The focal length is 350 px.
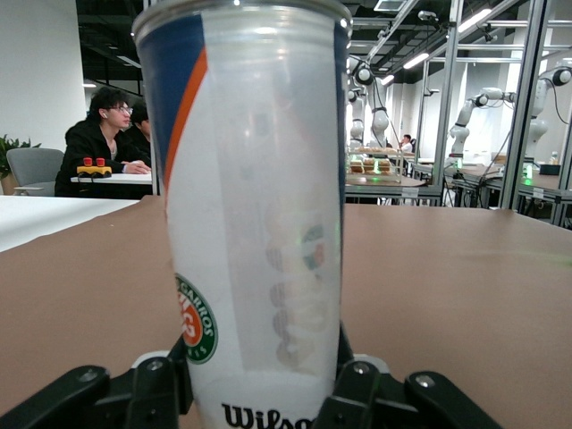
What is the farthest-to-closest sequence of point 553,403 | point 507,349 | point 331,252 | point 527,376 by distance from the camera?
point 507,349 > point 527,376 > point 553,403 > point 331,252

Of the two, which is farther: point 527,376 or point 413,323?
point 413,323

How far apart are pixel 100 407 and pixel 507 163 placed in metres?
1.30

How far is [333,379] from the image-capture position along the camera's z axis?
118 millimetres

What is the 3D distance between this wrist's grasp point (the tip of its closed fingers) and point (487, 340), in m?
0.30

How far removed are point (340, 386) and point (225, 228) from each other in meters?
0.06

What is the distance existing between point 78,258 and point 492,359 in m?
0.60

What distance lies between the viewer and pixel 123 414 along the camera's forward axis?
0.10m

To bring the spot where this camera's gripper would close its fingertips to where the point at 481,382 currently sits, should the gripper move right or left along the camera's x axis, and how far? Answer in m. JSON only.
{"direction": "right", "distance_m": 0.175}

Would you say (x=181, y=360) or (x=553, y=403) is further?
(x=553, y=403)

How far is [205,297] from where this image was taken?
4.02 inches

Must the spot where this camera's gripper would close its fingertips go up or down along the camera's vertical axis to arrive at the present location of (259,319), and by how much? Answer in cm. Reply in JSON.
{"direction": "up", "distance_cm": 3.3}

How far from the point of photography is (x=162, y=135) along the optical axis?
0.10m

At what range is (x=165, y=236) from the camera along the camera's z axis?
711 millimetres

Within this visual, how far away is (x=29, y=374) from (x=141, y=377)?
0.26 meters

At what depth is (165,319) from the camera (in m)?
0.38

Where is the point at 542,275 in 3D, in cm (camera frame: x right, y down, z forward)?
(39.9, 8.9, 53.9)

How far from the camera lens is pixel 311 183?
9.6 centimetres

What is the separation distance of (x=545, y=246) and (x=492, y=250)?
135 millimetres

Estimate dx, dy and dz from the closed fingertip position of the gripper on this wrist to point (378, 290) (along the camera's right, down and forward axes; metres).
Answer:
(0.134, 0.036, 0.313)

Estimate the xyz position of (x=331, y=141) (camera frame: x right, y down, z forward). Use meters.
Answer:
(0.012, -0.022, 0.098)

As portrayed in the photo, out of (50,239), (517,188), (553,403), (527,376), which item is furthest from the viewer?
(517,188)

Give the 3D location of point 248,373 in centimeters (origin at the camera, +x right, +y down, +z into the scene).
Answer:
(-1.2, 4.7, 10.5)

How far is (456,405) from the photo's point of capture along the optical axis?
0.10 m

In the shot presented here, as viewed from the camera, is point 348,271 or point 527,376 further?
point 348,271

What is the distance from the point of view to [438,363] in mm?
317

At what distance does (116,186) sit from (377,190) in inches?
53.97
